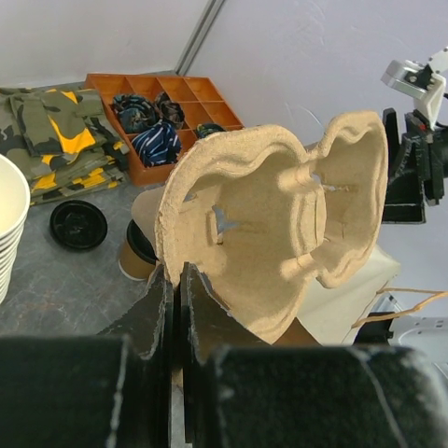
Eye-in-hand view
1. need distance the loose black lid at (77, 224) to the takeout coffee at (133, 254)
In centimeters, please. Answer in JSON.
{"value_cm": 11.9}
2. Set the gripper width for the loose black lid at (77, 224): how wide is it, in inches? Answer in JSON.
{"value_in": 3.5}
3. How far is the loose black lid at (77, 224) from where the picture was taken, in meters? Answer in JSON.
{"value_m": 0.590}
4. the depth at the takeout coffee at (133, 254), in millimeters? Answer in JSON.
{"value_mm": 536}
